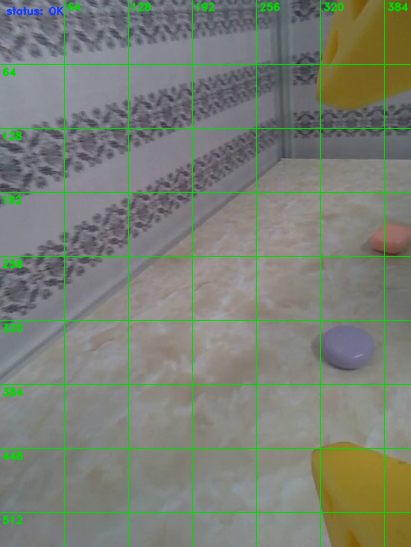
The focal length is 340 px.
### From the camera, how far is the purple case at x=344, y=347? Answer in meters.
About 0.33 meters

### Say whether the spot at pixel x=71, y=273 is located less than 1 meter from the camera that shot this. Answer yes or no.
Yes

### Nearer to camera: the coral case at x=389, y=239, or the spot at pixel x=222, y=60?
The coral case at x=389, y=239

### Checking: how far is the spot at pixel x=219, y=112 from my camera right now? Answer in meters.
About 0.71 meters

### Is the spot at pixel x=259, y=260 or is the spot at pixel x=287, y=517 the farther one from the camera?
The spot at pixel x=259, y=260

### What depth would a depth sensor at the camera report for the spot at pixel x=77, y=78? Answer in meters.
About 0.43 meters

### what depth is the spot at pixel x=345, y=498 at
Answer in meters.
About 0.07 meters

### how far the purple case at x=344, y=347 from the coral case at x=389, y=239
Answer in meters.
About 0.23 meters

